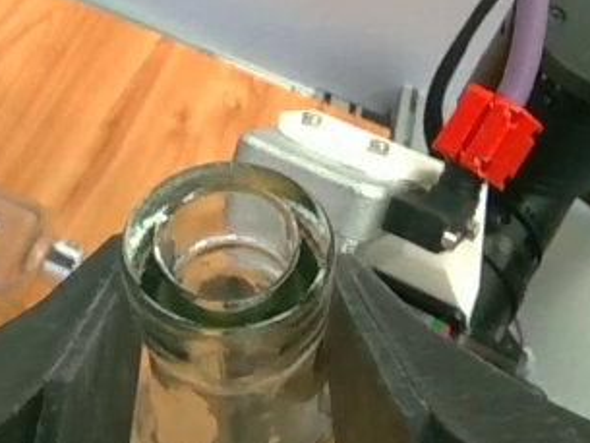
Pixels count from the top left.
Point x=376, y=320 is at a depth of 10.7 cm.
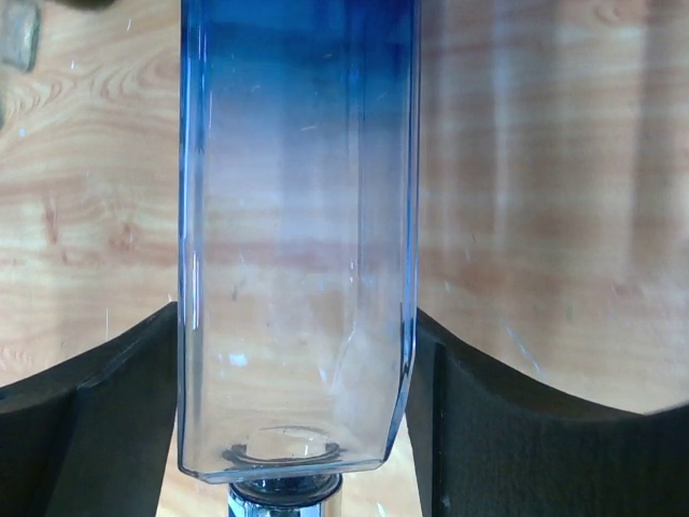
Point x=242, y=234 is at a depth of 10.0 cm.
